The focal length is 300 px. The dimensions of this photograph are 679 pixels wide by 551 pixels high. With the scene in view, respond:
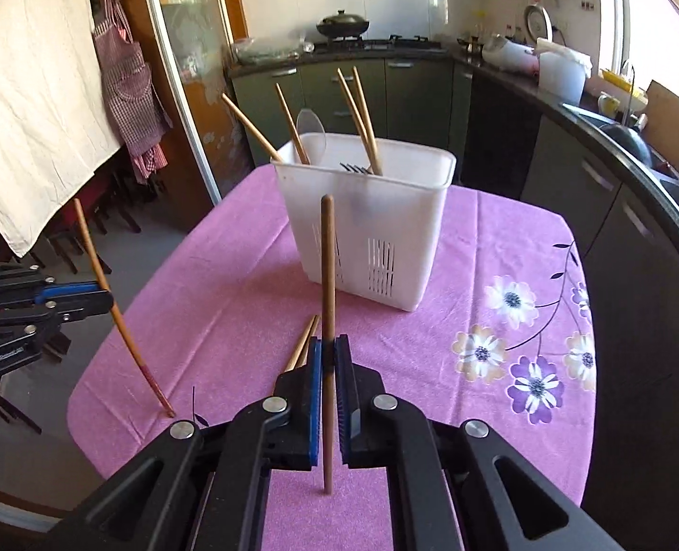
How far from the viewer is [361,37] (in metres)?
1.354

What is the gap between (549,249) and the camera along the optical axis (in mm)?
343

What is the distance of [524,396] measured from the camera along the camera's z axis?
8.89 inches

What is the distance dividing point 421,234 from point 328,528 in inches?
9.68

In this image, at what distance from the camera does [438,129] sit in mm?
1599

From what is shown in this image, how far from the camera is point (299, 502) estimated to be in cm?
18.8

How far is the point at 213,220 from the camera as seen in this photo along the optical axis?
44.1 centimetres

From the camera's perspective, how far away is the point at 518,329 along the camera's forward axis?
274mm

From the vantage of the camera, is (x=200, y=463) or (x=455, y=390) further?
(x=455, y=390)

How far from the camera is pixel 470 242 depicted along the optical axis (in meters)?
0.364

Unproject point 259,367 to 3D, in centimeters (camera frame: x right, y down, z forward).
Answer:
(-7.8, 9.1, 27.5)

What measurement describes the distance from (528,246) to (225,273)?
16.28 inches

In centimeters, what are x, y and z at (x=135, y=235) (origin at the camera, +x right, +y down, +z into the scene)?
(-140.6, -28.2, 167.0)

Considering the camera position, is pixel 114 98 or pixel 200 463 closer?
pixel 200 463

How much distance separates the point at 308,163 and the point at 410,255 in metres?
0.118

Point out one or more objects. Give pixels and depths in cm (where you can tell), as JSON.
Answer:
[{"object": "white slotted utensil basket", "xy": [369, 229], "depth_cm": 23.0}, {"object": "hanging white cloth", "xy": [25, 100]}]

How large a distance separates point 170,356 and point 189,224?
1444 mm

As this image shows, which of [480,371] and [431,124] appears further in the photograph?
[431,124]
